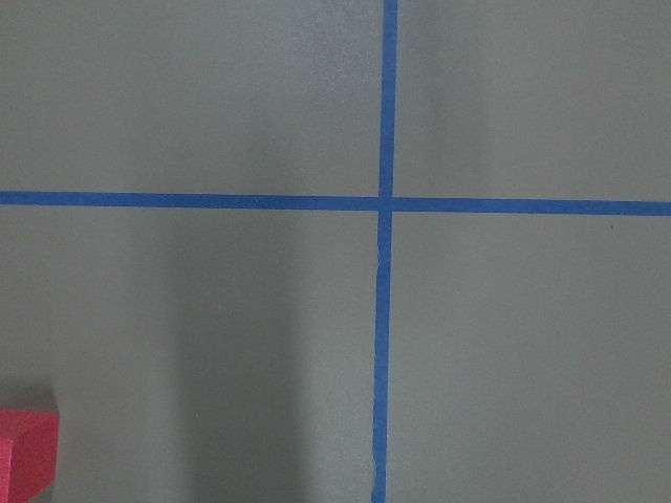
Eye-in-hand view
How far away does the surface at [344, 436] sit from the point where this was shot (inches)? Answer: about 13.9 inches
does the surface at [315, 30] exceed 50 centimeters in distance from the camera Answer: no
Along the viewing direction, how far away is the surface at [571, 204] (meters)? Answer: about 0.349 meters
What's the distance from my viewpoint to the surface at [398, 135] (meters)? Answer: about 0.351 meters
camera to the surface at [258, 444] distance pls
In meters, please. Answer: about 0.355 meters
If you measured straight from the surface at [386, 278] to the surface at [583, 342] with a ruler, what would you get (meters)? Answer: about 0.150 meters
